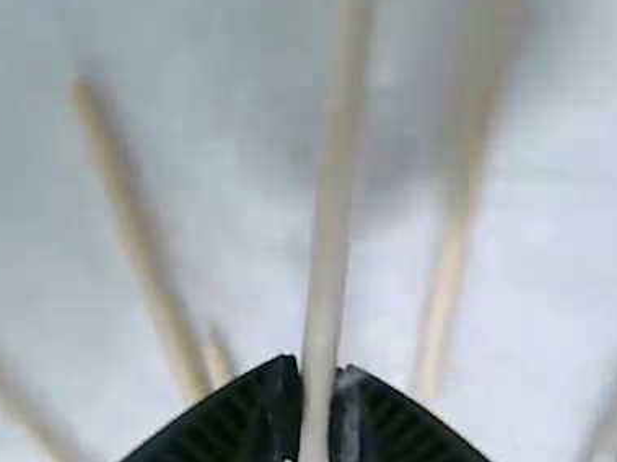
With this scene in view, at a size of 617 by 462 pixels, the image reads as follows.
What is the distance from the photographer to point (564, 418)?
0.170 metres

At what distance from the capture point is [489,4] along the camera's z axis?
0.137 m

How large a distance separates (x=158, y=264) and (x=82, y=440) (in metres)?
0.051

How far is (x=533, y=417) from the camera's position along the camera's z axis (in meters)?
0.170

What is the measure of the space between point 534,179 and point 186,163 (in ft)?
0.229

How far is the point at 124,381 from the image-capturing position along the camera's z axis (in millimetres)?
168

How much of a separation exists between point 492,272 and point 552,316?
0.059 feet

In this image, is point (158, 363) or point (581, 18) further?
point (158, 363)

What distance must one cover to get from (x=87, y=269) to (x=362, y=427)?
7.2 centimetres

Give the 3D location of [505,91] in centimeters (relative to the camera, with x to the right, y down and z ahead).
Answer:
(3.8, -2.6, 14.2)

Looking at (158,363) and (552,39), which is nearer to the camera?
(552,39)

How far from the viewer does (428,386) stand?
0.548ft

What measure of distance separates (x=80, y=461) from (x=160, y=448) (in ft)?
0.260

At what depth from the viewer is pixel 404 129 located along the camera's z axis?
145mm

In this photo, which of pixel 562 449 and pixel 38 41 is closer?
pixel 38 41

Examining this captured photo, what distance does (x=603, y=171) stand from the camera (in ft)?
0.485

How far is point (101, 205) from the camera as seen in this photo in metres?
0.152

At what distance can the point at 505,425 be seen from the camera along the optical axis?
170 mm

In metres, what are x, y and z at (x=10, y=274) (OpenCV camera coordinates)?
(-0.063, 0.009, 0.158)

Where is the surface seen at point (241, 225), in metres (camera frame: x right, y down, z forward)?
(-0.014, -0.001, 0.153)
